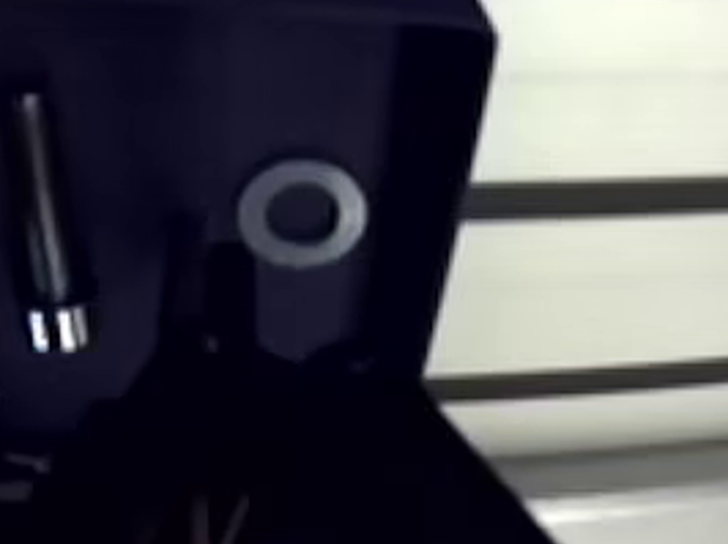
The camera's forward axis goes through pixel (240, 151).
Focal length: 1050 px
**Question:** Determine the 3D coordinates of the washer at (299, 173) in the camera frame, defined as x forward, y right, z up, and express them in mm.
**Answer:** (185, 10, -4)

